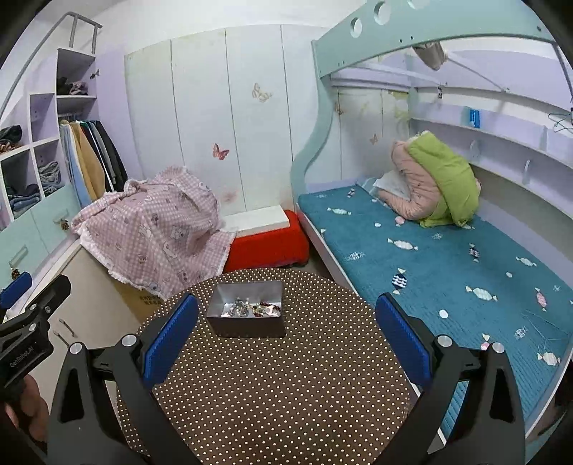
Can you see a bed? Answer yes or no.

yes

